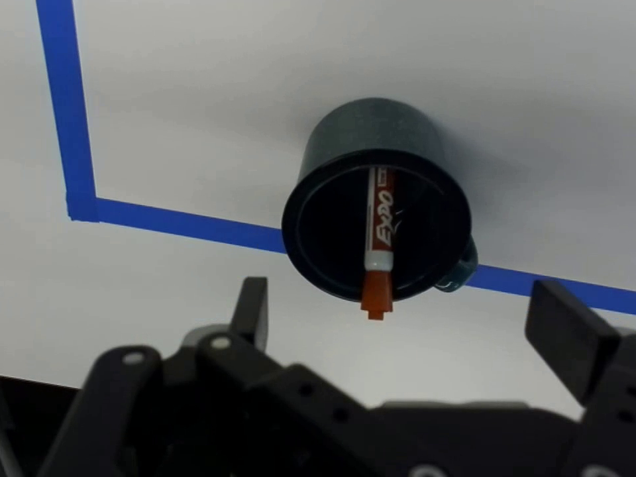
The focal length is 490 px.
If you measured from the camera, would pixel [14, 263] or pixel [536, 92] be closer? pixel [536, 92]
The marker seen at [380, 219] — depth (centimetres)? 28.5
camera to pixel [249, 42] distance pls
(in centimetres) 30.4
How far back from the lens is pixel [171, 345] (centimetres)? 47.5
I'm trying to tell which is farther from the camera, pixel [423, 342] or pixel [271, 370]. pixel [423, 342]
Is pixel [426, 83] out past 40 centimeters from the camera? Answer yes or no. no
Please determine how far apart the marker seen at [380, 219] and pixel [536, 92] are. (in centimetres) 13.0
